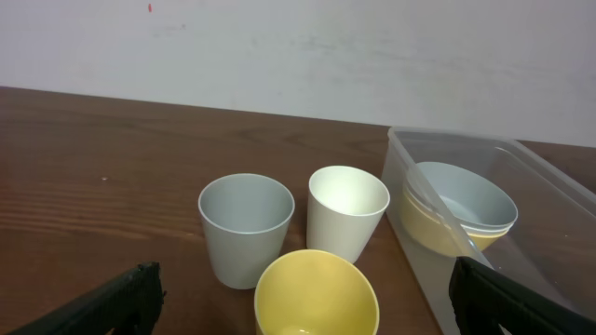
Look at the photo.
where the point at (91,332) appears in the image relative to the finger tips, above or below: Below.
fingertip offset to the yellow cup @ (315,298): 1.2 cm to the right, then 11.5 cm down, then 8.9 cm forward.
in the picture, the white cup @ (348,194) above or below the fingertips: Above.
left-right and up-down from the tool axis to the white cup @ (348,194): 5.1 cm to the right, then 9.4 cm down.
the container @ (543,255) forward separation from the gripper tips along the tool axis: 19.5 cm.
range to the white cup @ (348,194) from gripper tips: 23.2 cm.
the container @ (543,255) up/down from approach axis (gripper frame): 16.9 cm down.
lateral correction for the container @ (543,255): Right.
